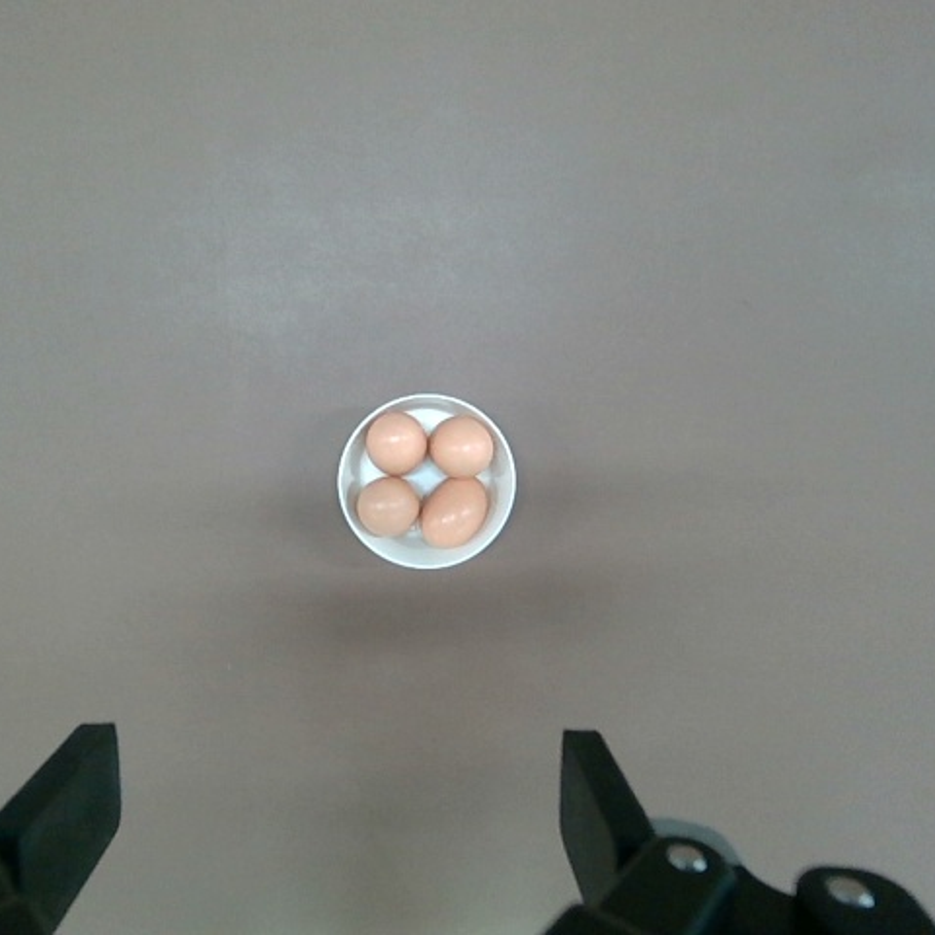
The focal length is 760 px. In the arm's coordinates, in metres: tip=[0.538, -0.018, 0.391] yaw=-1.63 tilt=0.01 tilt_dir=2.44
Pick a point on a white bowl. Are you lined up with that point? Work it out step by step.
White bowl: at (351, 489)
Spot straight below the gripper: (378, 496)
Gap right in the picture ≈ -0.019 m
Gap up in the picture ≈ 0.002 m
Picture right, in the arm's axes = (cos(yaw), sin(yaw)) = (cos(-1.63), sin(-1.63)) = (-0.059, -0.998)
Picture up, in the arm's axes = (-sin(yaw), cos(yaw)) = (0.998, -0.059)
Move = gap right * picture right + gap up * picture up = -0.019 * (-0.059, -0.998) + 0.002 * (0.998, -0.059) = (0.003, 0.019) m
Goal = tip + move = (0.538, -0.018) + (0.003, 0.019) = (0.541, 0.001) m
Distance to move = sqrt(0.003^2 + 0.019^2) = 0.019 m
Lined up (within 0.02 m)? 0.019 < 0.02, so yes
